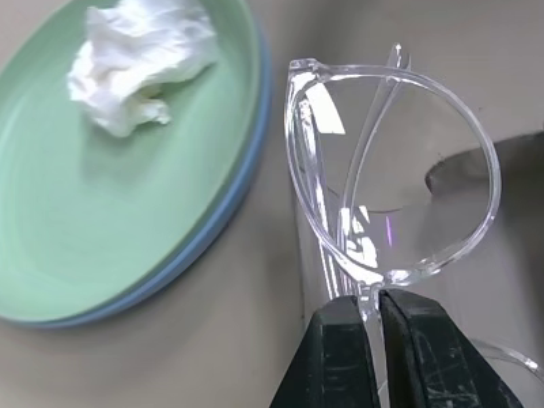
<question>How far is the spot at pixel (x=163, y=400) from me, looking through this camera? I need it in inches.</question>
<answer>roughly 8.9 inches</answer>
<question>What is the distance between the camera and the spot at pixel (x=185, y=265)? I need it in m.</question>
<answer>roughly 0.233 meters</answer>
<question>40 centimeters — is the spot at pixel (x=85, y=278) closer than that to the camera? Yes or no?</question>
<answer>yes</answer>
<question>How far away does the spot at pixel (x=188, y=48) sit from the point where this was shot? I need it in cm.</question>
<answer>roughly 28.2 centimeters</answer>
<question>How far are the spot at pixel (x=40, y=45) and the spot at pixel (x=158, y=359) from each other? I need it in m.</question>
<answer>roughly 0.228 meters</answer>
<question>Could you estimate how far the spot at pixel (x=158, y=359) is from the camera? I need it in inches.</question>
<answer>roughly 9.2 inches</answer>
